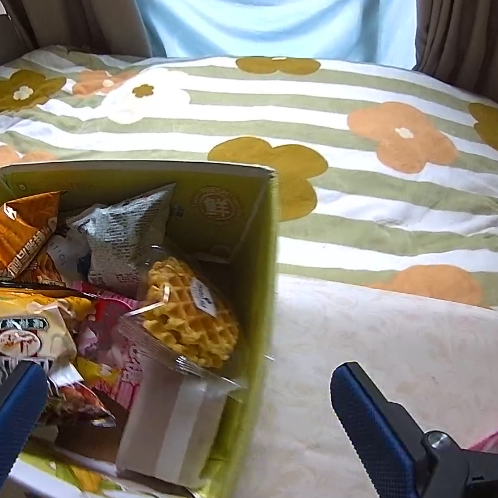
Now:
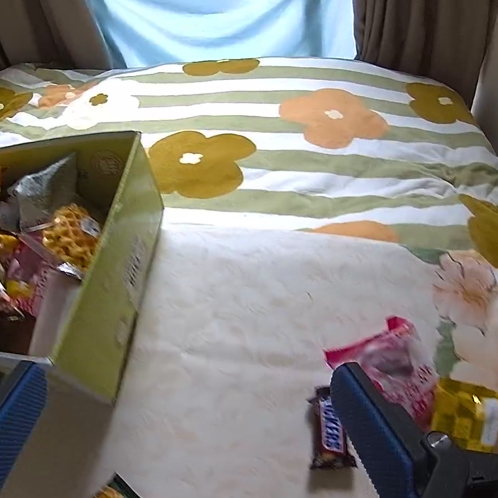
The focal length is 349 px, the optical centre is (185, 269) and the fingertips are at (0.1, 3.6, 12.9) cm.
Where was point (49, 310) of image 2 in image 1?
[146, 408]
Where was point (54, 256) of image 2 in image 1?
[159, 344]
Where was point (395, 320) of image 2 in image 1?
out of view
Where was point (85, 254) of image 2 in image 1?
[203, 341]
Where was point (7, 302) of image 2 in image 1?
[90, 401]
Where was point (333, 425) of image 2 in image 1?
out of view
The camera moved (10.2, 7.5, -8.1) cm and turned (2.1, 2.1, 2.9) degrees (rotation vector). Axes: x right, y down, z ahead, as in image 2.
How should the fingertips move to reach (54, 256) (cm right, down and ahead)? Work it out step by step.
Match in image 1: (159, 344)
Lens distortion: small
Corrected for the turn = (159, 344) rotated by (-2.1, -2.1, -2.9) degrees = (150, 359)
Shift in y = 359 - 256 = 103 px
Pixels from centre = 359 - 269 = 90 px
Depth = (focal length * move down - pixels from centre * move ahead) / shift = (349 * 7.5 - 90 * (-8.1)) / 103 = (2617.5 - (-729)) / 103 = 3346.5 / 103 = 32.5 cm
Right of the camera: about -12.9 cm
Down from the camera: about -1.2 cm
From the fingertips = (right, down, depth) - fingertips = (-12.9, -1.2, 32.5) - (0.1, 3.6, 12.9) = (-13.0, -4.8, 19.6) cm
Between the fingers? no
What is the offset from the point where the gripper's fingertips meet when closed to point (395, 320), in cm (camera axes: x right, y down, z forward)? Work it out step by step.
Match in image 1: out of view, so can't triangulate
Depth by eye: about 27.2 cm
Right of the camera: about 18.9 cm
Down from the camera: about 4.6 cm
From the fingertips = (right, down, depth) - fingertips = (18.9, 4.6, 27.2) - (0.1, 3.6, 12.9) = (18.8, 1.0, 14.3) cm
Between the fingers? no
